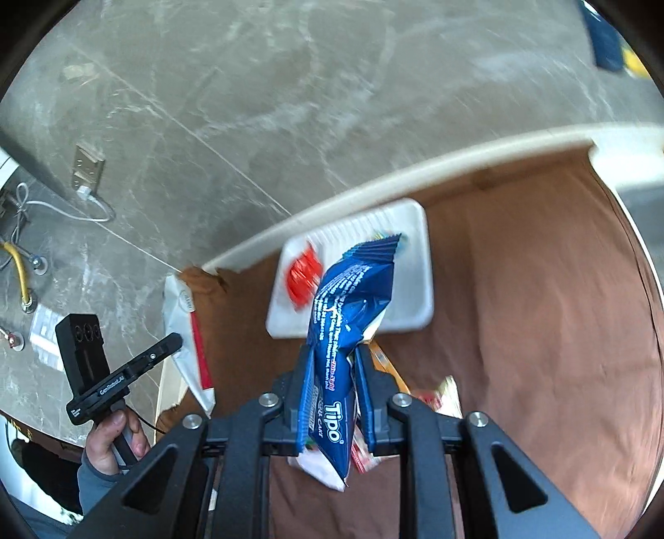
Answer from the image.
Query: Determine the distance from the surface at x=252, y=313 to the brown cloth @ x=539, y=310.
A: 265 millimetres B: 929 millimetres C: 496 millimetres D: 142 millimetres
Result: C: 496 millimetres
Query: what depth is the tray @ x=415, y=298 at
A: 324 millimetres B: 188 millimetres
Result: A: 324 millimetres
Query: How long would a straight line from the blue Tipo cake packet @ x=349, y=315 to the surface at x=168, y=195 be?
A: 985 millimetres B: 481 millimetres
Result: B: 481 millimetres
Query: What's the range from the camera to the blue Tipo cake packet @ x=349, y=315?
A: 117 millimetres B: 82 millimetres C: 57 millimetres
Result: A: 117 millimetres
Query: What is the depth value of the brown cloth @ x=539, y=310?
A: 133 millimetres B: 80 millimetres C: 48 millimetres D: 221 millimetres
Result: D: 221 millimetres
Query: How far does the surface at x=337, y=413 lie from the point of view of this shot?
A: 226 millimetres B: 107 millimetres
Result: B: 107 millimetres
